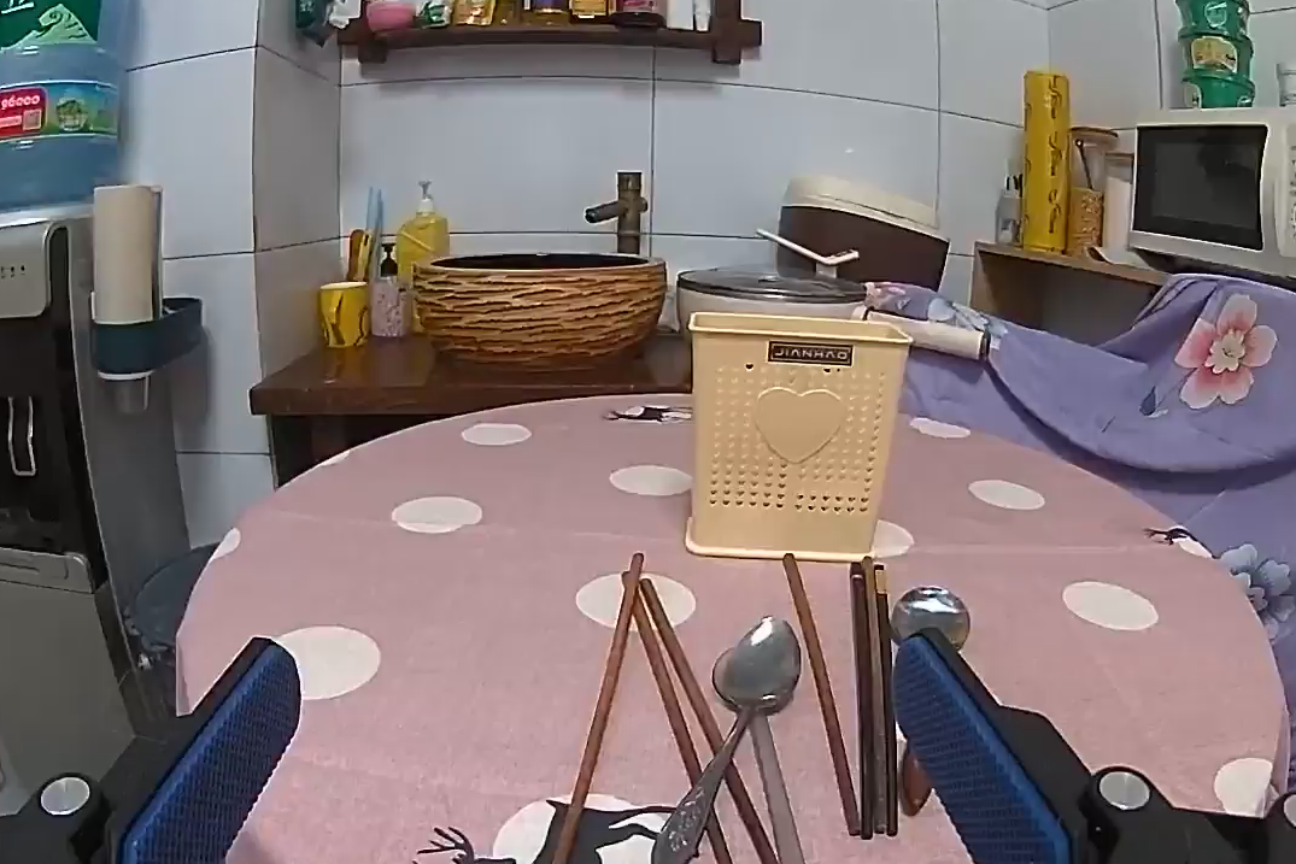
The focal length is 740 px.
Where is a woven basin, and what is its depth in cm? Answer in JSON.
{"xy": [540, 309], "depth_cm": 95.6}
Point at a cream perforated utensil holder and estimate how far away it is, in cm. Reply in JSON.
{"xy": [798, 446], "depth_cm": 46.2}
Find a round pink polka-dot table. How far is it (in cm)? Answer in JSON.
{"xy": [455, 580], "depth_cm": 45.5}
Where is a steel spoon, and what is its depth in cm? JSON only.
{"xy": [749, 687], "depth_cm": 32.9}
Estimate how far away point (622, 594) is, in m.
0.44
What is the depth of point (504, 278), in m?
0.94
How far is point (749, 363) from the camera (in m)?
0.45
